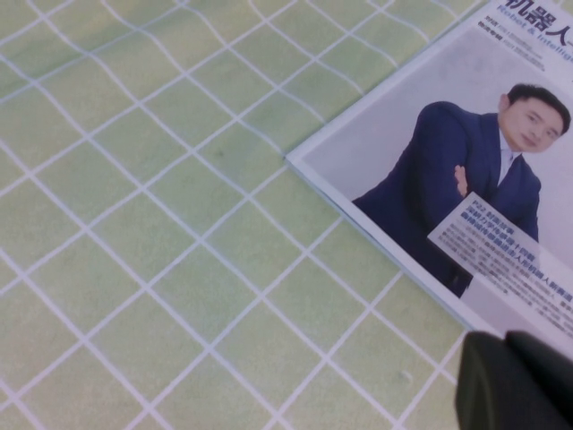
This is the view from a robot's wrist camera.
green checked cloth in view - True
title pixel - column 539, row 19
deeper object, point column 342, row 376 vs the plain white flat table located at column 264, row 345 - Plain white flat table not visible
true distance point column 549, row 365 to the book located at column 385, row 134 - 272 mm
